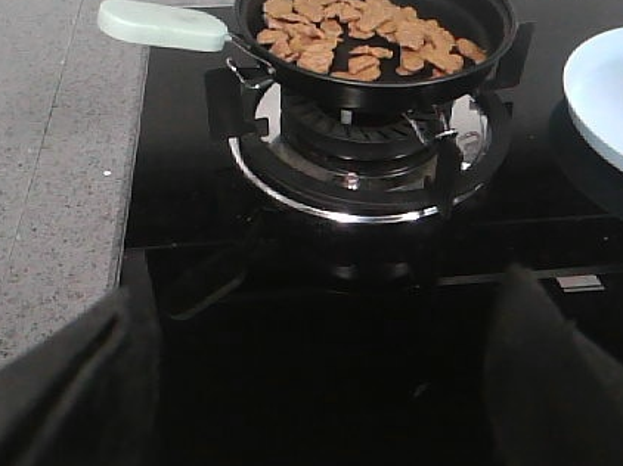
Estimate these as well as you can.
If you faced the camera, which of your ears, right or left, would be farther from the pale-green handle?
[a] left [b] right

a

Would the test x < width / 2 evaluate to true for the pale-green handle?
[a] yes [b] no

a

